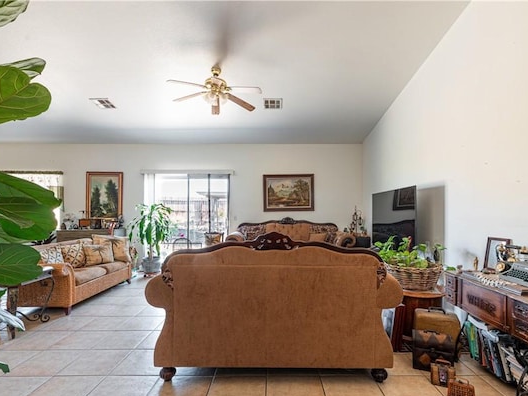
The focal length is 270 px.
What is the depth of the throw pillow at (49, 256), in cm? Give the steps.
Edges: (35, 249), (61, 249)
Real span ≈ 34.4 cm
Span in pixels = 61 − 35 = 26 px
Depth = focal length × real span / span in pixels = 270 × 34.4 / 26 = 357.2 cm
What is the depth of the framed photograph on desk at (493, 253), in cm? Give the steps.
Edges: (498, 237), (493, 271)
Real span ≈ 28.2 cm
Span in pixels = √((498 − 493)² + (271 − 237)²) = 34 px
Depth = focal length × real span / span in pixels = 270 × 28.2 / 34 = 223.9 cm
